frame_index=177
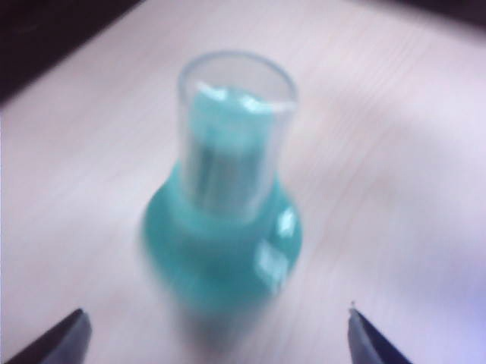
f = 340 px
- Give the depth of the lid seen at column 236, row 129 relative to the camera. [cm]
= 19.6
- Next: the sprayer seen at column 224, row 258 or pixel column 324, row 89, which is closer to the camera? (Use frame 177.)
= sprayer seen at column 224, row 258
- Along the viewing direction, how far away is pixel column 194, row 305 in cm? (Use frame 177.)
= 14.7
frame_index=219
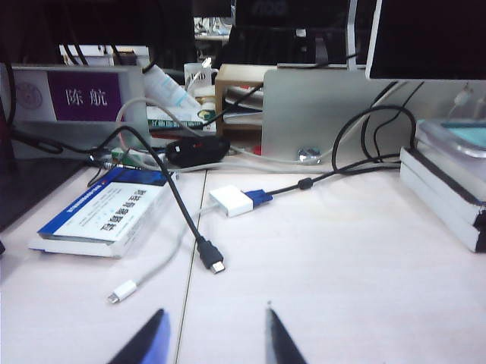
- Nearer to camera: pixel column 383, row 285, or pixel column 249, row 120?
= pixel column 383, row 285
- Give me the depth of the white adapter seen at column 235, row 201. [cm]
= 45.8
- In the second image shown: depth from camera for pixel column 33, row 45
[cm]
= 58.1
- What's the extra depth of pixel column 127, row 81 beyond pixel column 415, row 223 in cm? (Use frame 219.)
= 8.1
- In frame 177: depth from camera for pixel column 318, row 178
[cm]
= 18.6
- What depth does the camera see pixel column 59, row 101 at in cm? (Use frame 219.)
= 53.4
